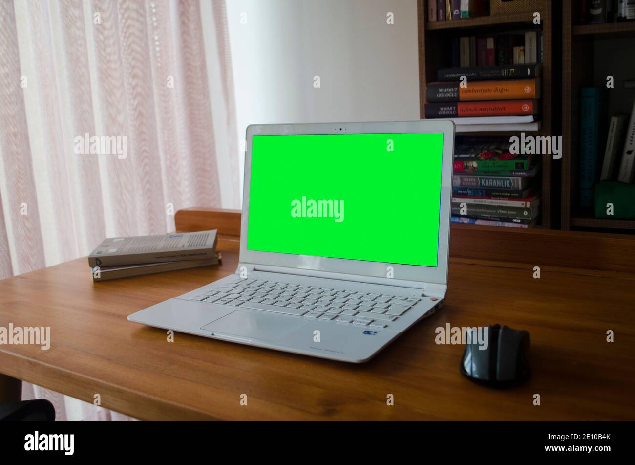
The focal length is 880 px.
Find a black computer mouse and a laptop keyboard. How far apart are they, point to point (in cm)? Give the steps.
Black computer mouse: at (497, 357), depth ≈ 85.3 cm
Laptop keyboard: at (310, 301), depth ≈ 104.9 cm
Difference in the image plane ≈ 18.6 cm
Depth difference = 104.9 - 85.3 = 19.6 cm
Total distance = sqrt(difference in the image plane^2 + depth difference^2) = sqrt(18.6^2 + 19.6^2) = 27.0 cm
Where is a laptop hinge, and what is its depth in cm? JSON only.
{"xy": [352, 277], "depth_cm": 110.9}
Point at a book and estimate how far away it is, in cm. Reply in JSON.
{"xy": [154, 248], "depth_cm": 127.0}
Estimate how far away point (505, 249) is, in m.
1.194
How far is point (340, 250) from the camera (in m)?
1.123
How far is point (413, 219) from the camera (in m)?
1.067
